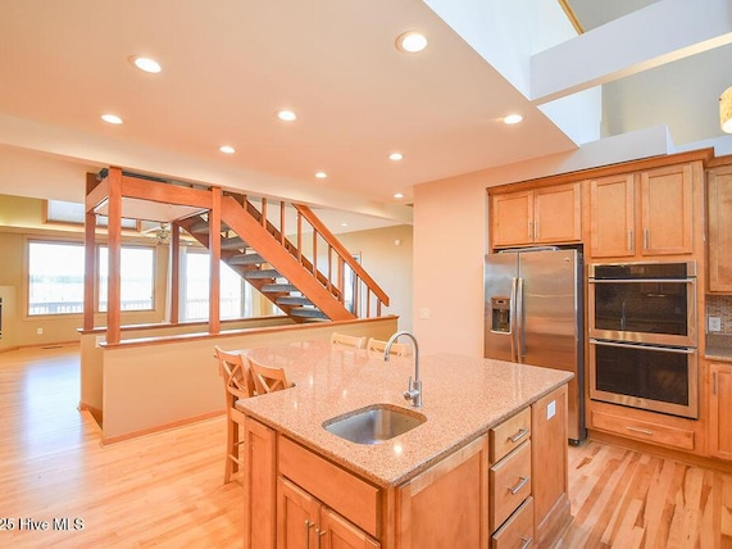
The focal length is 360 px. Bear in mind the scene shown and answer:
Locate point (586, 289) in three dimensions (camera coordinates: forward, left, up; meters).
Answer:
(3.09, -1.91, -0.13)

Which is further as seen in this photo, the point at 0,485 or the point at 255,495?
the point at 0,485

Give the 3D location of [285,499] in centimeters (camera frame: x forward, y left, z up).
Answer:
(142, 31, -88)

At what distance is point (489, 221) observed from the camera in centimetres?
375

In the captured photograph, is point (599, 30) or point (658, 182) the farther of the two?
point (658, 182)

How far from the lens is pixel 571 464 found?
275 centimetres

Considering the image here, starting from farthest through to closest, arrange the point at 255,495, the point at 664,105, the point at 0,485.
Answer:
the point at 664,105 → the point at 0,485 → the point at 255,495

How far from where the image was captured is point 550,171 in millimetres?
3325

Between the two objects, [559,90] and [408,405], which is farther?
[559,90]

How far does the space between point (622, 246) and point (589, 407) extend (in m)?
1.39

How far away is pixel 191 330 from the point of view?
4.78m

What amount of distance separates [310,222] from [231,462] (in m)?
3.15

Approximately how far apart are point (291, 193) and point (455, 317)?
2.48m

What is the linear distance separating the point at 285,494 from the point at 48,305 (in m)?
9.02

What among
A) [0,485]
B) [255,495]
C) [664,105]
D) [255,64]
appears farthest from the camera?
[664,105]

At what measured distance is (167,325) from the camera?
448 centimetres

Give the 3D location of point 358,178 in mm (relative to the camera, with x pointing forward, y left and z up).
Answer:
(4250, 86, 1119)

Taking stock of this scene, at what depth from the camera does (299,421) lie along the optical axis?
1.42 meters

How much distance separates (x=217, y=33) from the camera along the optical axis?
1.75 metres

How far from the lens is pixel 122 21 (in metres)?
1.68

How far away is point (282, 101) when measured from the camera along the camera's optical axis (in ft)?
7.94

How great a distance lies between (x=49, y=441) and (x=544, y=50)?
195 inches

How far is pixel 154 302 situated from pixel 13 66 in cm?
764
